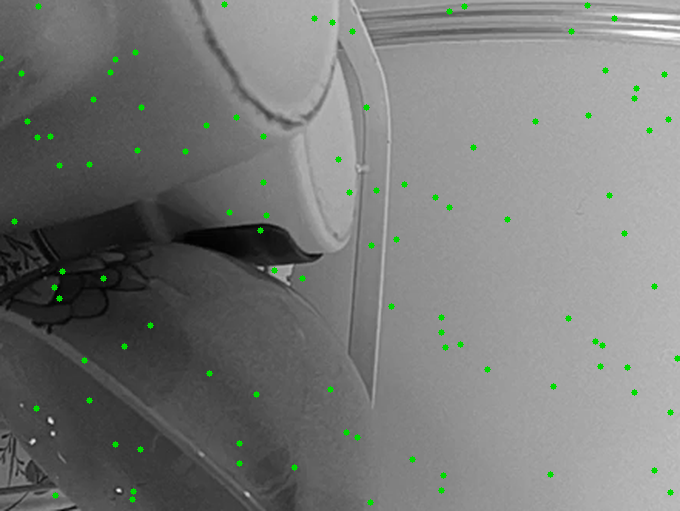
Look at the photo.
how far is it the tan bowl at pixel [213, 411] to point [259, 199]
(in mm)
56

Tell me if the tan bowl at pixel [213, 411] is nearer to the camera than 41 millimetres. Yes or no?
No.

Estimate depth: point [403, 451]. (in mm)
401

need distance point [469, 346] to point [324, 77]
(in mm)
376

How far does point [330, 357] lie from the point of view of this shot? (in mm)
111

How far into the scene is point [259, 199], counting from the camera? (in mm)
122

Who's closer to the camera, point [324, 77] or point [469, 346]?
point [324, 77]

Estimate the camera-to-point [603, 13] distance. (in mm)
487

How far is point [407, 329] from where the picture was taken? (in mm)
439

